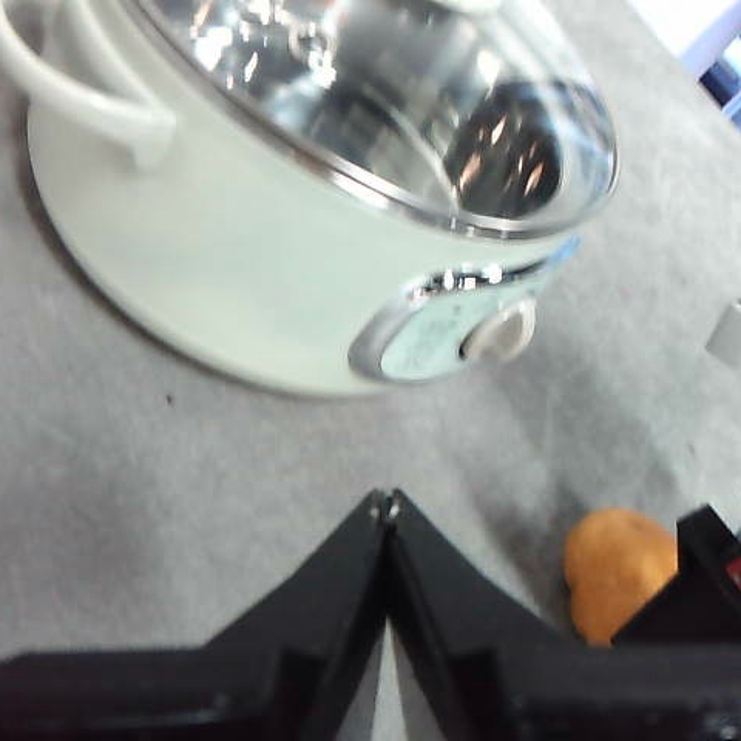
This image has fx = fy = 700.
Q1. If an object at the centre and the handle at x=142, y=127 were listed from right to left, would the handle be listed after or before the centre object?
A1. After.

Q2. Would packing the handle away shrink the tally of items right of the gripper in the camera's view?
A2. No.

